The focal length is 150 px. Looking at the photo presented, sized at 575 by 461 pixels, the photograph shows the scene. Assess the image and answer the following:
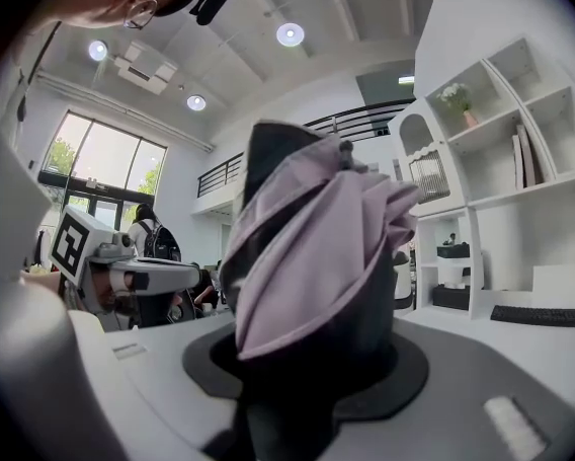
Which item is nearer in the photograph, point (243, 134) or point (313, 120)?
point (313, 120)

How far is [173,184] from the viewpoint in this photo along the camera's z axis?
395.4cm

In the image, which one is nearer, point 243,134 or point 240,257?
point 240,257

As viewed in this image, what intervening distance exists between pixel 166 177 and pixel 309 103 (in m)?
4.271

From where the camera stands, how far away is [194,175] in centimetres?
448.9

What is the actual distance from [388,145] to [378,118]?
82.5cm

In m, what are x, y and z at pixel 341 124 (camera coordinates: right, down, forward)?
(0.983, -2.036, 2.458)

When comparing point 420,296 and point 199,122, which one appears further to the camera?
point 199,122

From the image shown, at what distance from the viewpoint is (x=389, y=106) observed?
199.2 cm

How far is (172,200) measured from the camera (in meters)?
3.953

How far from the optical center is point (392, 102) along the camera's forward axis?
1.939 m

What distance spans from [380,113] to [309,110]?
1.539 meters

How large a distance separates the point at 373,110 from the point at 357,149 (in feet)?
3.545

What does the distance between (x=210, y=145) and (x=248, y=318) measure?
593.7cm

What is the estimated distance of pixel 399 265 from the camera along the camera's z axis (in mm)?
1080

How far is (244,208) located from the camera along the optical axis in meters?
0.066

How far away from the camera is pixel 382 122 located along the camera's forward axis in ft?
6.800

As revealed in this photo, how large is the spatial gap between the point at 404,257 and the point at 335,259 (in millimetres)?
1471

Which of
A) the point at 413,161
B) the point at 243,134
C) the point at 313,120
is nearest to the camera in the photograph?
the point at 413,161

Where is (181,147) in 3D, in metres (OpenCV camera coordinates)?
(-3.362, -2.588, 4.044)

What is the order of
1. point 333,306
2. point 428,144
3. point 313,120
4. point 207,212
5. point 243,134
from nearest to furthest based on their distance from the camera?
point 333,306 → point 428,144 → point 313,120 → point 243,134 → point 207,212

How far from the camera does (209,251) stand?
485.2 cm

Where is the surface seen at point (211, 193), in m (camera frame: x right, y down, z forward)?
(-2.166, -1.054, 4.093)
